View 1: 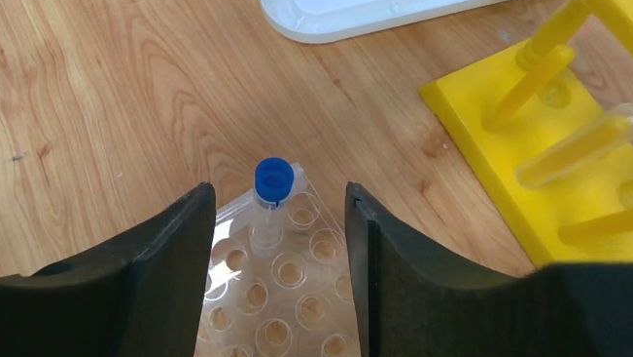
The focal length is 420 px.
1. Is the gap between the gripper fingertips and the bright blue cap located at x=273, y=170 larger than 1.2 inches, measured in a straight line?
No
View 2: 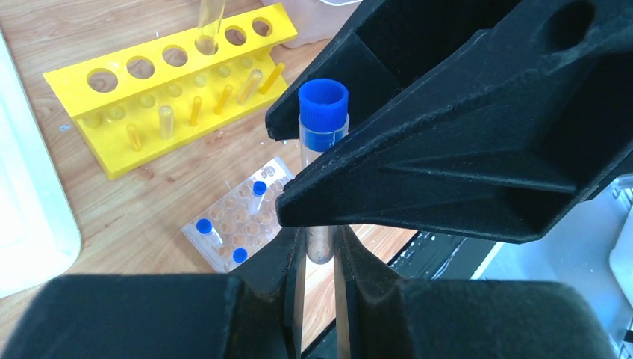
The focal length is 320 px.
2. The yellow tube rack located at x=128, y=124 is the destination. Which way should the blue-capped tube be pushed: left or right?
Left
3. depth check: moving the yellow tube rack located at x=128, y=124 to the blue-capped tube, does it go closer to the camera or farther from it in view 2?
Closer
